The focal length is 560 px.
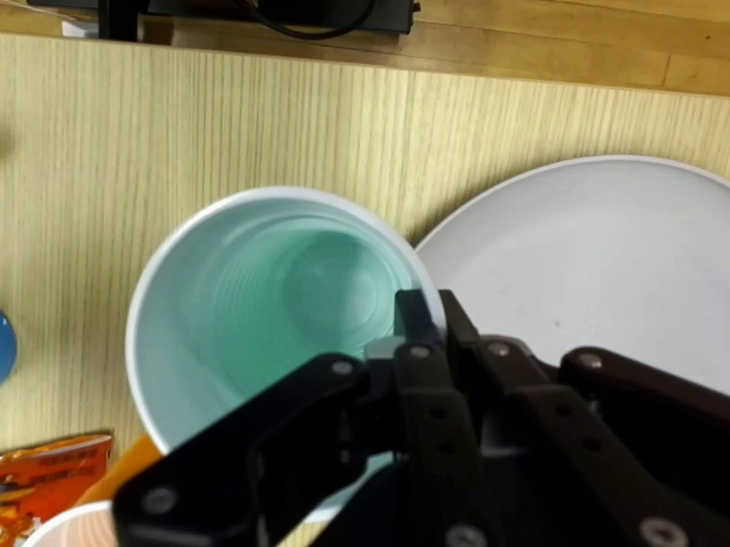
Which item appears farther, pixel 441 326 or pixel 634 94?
pixel 634 94

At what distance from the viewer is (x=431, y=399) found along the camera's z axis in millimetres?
103

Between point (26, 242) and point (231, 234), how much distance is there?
185 millimetres

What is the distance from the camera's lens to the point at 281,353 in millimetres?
239

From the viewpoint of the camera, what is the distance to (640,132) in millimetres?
310

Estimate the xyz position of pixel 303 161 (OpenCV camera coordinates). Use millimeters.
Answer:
(-33, -60, 297)

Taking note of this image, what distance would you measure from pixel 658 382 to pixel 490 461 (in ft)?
0.142

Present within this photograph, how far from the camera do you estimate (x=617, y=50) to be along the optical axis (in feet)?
3.389

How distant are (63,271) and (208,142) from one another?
0.109 metres

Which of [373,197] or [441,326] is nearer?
[441,326]

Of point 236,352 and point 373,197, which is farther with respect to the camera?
point 373,197

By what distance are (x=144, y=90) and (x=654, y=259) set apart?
11.45 inches

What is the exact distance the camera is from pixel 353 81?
0.956 ft

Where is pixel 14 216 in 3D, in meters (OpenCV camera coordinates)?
(-0.191, -0.031, 0.291)

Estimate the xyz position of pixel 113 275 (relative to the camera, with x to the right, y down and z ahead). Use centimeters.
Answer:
(-14.0, 0.1, 30.2)

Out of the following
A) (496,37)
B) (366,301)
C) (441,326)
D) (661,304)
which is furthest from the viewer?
(496,37)

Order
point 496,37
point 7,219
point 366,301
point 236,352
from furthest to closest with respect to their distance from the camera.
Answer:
point 496,37, point 7,219, point 366,301, point 236,352

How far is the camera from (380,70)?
292mm

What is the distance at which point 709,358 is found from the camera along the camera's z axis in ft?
1.106

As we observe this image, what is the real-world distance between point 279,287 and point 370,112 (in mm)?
113

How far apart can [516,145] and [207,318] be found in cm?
19.6

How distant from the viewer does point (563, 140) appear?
0.307 m

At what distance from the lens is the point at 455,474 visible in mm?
82
